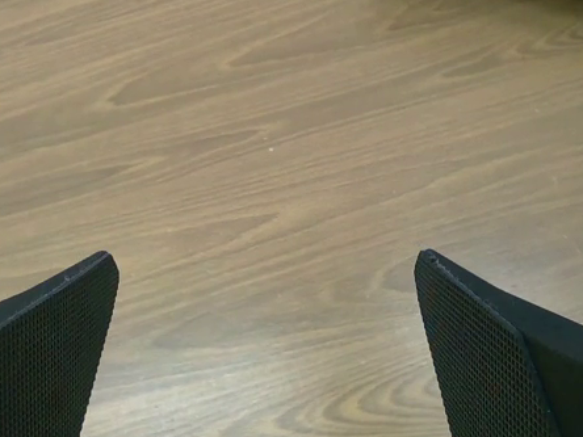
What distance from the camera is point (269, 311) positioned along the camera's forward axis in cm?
34.4

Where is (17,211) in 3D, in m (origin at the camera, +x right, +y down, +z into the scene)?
(-0.221, -0.005, 0.411)

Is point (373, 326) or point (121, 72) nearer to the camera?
point (373, 326)

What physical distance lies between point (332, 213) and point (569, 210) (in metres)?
0.15

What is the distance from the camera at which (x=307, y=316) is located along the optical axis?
338 mm

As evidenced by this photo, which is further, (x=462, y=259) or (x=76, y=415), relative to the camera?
(x=462, y=259)

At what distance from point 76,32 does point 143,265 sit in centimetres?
25.3

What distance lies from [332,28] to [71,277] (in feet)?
1.16

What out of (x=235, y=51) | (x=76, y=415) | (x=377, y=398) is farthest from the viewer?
(x=235, y=51)

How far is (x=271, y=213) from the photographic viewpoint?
0.37 metres

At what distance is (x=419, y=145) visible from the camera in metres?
0.37

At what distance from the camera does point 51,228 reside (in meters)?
0.40

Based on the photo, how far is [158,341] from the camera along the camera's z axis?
0.35 meters

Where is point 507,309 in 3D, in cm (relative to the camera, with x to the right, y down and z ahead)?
(4.2, 1.7, 10.1)

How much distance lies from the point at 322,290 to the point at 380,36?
212 millimetres

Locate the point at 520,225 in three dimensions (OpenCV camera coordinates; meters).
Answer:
(0.148, 0.004, 0.335)

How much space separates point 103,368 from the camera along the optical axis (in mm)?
350

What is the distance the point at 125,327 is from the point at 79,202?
0.11m

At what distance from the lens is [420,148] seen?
36.8 centimetres

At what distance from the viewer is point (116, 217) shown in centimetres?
39.2

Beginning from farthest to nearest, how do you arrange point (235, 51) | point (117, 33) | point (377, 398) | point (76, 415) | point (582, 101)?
point (117, 33) → point (235, 51) → point (582, 101) → point (377, 398) → point (76, 415)

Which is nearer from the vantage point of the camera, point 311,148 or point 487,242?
point 487,242
